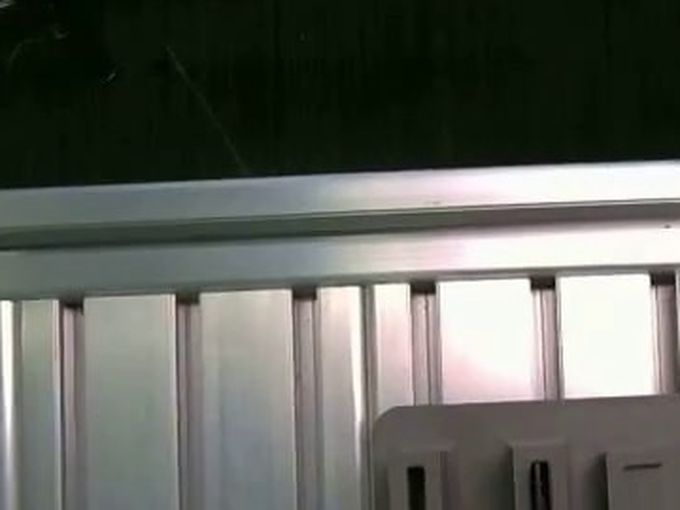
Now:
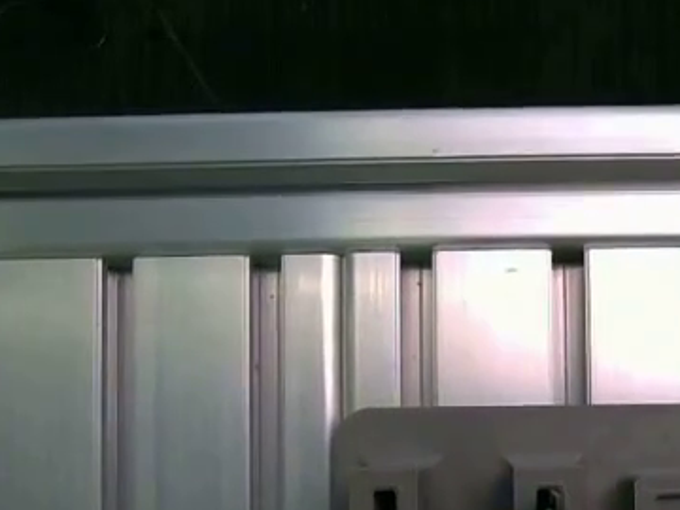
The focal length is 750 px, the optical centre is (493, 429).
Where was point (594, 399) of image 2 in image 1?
[566, 394]
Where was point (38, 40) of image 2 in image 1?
[50, 79]
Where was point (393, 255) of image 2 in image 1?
[405, 286]
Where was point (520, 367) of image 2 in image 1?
[506, 370]
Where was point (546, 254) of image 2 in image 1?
[526, 281]
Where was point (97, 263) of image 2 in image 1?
[171, 298]
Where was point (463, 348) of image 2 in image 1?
[462, 356]
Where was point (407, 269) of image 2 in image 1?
[415, 296]
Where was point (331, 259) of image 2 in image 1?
[356, 290]
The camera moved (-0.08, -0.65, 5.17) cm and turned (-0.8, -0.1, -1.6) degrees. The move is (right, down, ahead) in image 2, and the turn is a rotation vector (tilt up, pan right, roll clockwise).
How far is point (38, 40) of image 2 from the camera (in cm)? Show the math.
In image 1: (50, 79)
Lens distortion: small
Corrected for the turn = (50, 79) rotated by (0.8, 0.1, 1.6) degrees = (59, 54)
Disparity in x = 59 - 38 = 21 px
Pixels from centre = 59 - 493 = -434 px
Depth = (focal length * move right - pixels from centre * move ahead) / disparity = (750 * (-0.08) - (-434) * 5.17) / 21 = (-60 - (-2243.78)) / 21 = 2183.78 / 21 = 104.0 cm
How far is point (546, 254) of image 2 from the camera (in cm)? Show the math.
In image 1: (526, 281)
Lens distortion: small
Corrected for the turn = (526, 281) rotated by (0.8, 0.1, 1.6) degrees = (532, 271)
Disparity in y = 271 - 254 = 17 px
Pixels from centre = 271 - 429 = -158 px
Depth = (focal length * move down - pixels from centre * move ahead) / disparity = (750 * (-0.65) - (-158) * 5.17) / 17 = (-487.5 - (-816.86)) / 17 = 329.36 / 17 = 19.4 cm
